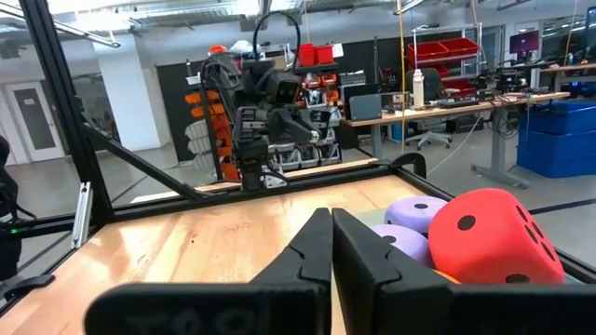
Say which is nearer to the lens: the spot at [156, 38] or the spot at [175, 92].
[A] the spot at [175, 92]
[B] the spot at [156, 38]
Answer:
[A] the spot at [175, 92]
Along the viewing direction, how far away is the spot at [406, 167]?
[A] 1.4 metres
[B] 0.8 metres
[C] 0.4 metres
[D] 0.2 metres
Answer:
[B] 0.8 metres
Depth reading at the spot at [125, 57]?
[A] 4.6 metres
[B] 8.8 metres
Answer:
[A] 4.6 metres
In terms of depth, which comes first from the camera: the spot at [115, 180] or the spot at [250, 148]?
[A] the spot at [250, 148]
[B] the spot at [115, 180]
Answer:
[A] the spot at [250, 148]
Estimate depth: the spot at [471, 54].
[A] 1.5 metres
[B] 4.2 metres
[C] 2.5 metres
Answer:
[B] 4.2 metres
